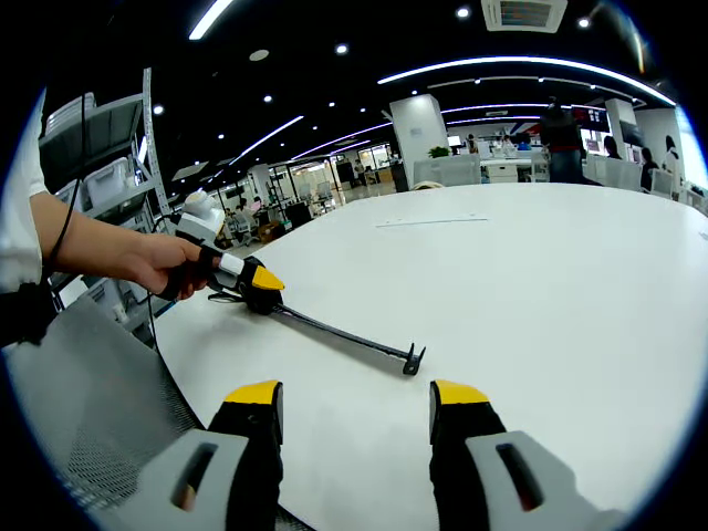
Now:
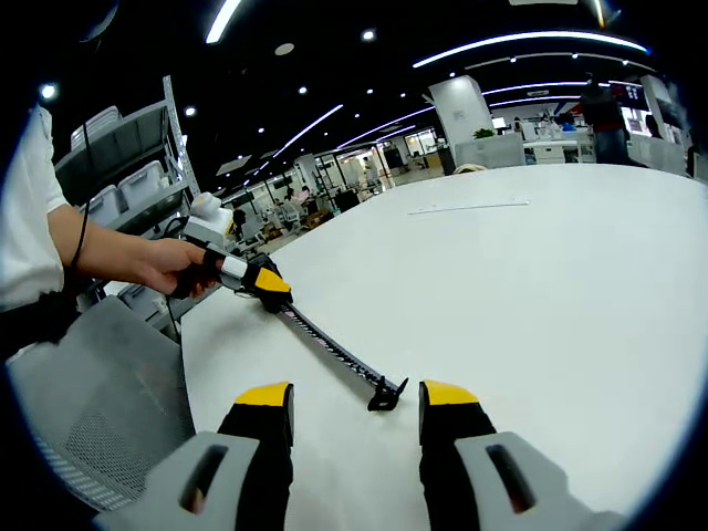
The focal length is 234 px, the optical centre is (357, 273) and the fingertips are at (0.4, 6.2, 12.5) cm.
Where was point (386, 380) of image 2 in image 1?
[413, 351]
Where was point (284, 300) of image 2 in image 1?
[276, 301]
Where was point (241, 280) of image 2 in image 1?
[238, 278]
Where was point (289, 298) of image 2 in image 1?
[279, 299]
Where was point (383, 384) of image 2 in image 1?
[410, 355]
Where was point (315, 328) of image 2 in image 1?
[321, 323]
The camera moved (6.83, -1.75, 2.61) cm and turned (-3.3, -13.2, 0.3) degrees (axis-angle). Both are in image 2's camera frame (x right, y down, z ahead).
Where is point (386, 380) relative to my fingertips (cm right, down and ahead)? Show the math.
Same point in image 1: (413, 351)
Lens distortion: small
With the camera's turn undone = (413, 351) rotated by (3.3, 13.2, -0.3) degrees = (473, 342)
Shift in x = 473 - 386 = 87 px
Pixels from centre = 473 - 357 = 116 px
Depth = (focal length * move right - pixels from centre * move ahead) / shift = (234 * 6.83 - 116 * 2.61) / 87 = (1598.22 - 302.76) / 87 = 1295.46 / 87 = 14.9 cm
Right of the camera ≈ 2.0 cm
Down from the camera ≈ 7.4 cm
From the fingertips = (right, down, depth) - fingertips = (2.0, 7.4, 14.9) - (0.4, 6.2, 12.5) = (1.6, 1.2, 2.4) cm
Between the fingers? no
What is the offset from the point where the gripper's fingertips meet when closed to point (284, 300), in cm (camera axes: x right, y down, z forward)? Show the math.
Same point in image 1: (276, 301)
Lens distortion: small
With the camera's turn undone = (276, 301) rotated by (3.3, 13.2, -0.3) degrees = (333, 287)
Shift in x = 333 - 284 = 49 px
Pixels from centre = 333 - 357 = -24 px
Depth = (focal length * move right - pixels from centre * move ahead) / shift = (234 * 6.83 - (-24) * 2.61) / 49 = (1598.22 - (-62.64)) / 49 = 1660.86 / 49 = 33.9 cm
Right of the camera ≈ -10.9 cm
Down from the camera ≈ 4.0 cm
From the fingertips = (right, down, depth) - fingertips = (-10.9, 4.0, 33.9) - (0.4, 6.2, 12.5) = (-11.3, -2.2, 21.4) cm
Between the fingers? no
